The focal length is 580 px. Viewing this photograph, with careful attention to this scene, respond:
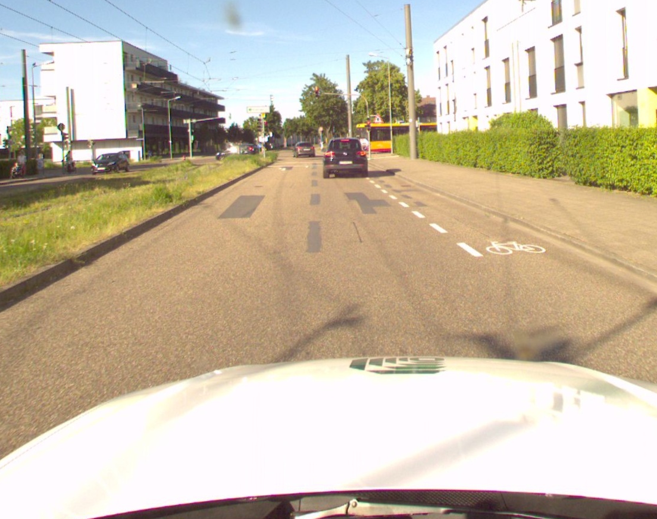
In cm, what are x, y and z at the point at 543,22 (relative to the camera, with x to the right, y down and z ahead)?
(949, -1013, 2311)

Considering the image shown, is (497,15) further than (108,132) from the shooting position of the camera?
No

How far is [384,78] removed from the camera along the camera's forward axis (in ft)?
239

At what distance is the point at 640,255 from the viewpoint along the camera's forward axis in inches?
253

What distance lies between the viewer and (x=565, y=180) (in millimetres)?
14876

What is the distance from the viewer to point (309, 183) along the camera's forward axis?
20013mm

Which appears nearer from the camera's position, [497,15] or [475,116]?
[497,15]

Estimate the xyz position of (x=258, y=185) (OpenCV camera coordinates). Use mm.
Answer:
(-2258, -2481, 19691)

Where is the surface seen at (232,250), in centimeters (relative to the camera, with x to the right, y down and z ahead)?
(-127, -16, 828)

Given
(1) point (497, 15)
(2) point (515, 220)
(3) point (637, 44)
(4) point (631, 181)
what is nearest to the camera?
(2) point (515, 220)

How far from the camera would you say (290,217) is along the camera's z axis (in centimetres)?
1158

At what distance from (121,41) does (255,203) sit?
2944 inches

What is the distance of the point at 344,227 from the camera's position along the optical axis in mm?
10083

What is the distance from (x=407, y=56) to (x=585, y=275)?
3203 cm

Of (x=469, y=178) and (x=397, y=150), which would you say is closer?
(x=469, y=178)

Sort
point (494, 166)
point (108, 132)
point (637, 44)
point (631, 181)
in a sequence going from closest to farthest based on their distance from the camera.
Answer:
point (631, 181) < point (637, 44) < point (494, 166) < point (108, 132)

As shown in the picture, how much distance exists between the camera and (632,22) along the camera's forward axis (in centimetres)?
1647

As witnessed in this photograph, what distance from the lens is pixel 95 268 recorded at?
7658mm

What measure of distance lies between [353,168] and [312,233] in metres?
13.6

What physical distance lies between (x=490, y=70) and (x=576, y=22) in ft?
36.0

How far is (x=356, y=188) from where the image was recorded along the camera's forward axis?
1802cm

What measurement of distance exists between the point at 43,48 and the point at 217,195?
249 ft

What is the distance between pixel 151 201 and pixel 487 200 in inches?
292
